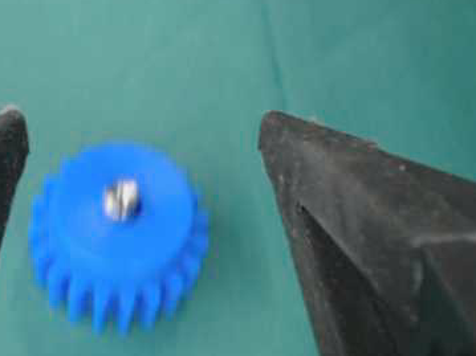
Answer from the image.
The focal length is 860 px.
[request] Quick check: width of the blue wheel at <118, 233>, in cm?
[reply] 6.3 cm.
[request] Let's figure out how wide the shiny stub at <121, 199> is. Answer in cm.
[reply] 1.3 cm.
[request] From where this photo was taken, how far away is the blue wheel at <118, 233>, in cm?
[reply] 28.8 cm.
